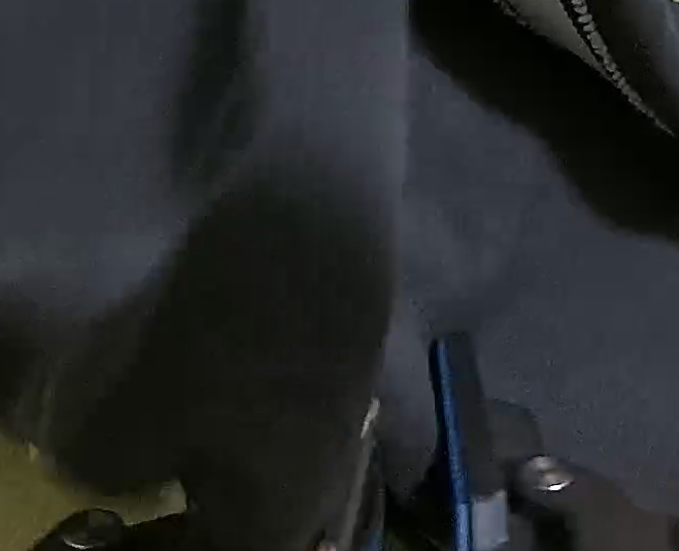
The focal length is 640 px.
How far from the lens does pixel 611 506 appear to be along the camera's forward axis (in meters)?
0.074

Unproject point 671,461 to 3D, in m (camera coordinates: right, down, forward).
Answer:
(0.077, 0.047, 0.133)

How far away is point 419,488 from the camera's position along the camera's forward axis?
0.340 ft

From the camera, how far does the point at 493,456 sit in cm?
8.7

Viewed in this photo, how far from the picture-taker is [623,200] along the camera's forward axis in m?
0.158

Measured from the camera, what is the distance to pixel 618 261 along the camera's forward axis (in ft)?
0.496

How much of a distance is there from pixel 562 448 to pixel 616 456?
0.015 m

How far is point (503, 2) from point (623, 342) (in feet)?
0.304

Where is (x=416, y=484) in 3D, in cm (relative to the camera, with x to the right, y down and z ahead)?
(1.2, 3.6, 10.3)

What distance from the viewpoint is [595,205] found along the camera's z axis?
0.513 feet

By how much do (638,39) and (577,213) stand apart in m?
0.050

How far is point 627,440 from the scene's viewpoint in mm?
133

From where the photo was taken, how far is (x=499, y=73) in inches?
6.33

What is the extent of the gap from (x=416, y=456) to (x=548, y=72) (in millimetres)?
113

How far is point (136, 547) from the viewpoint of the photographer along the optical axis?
78mm

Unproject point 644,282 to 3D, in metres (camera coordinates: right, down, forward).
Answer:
(0.078, 0.003, 0.150)
